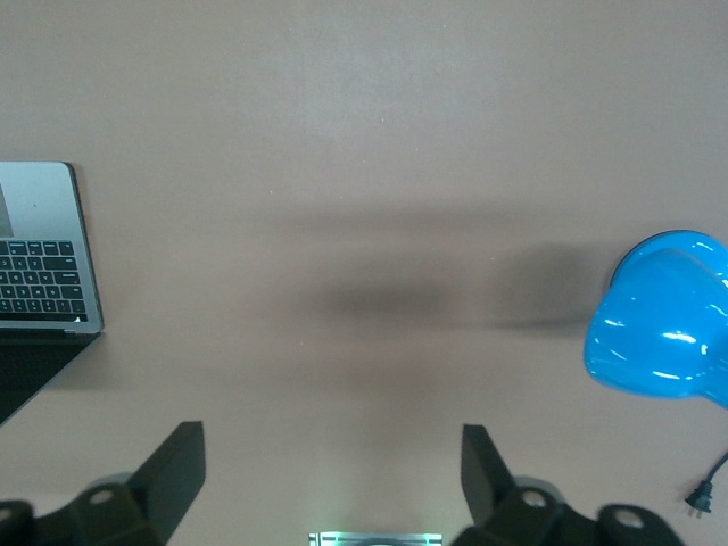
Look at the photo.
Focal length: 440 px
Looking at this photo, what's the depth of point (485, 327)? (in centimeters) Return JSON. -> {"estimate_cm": 54.6}
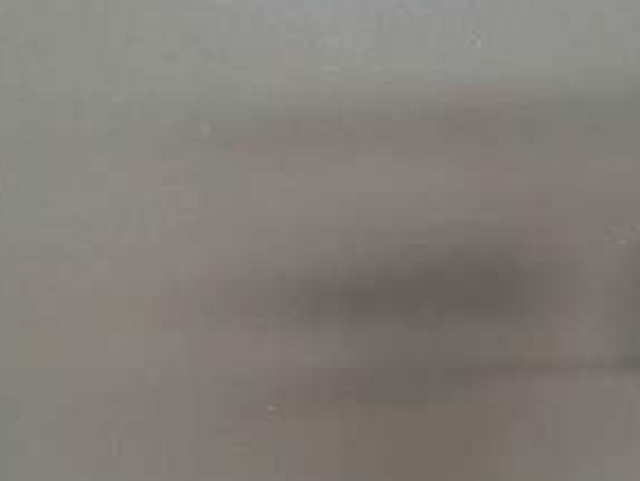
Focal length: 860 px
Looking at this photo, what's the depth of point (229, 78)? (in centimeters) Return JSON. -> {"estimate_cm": 52.6}
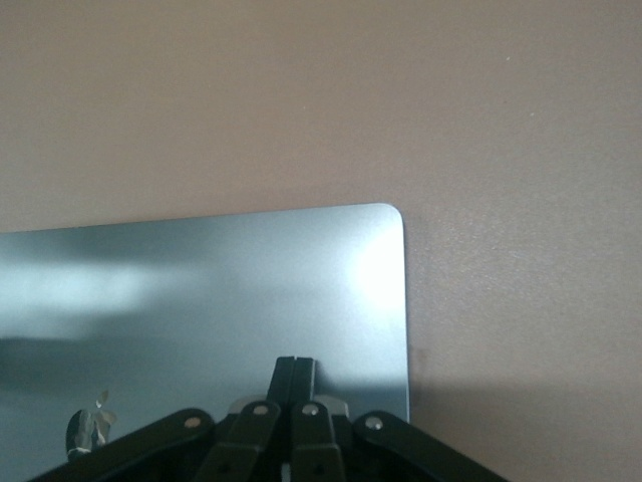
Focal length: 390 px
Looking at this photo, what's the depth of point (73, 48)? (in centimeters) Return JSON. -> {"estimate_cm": 27.6}
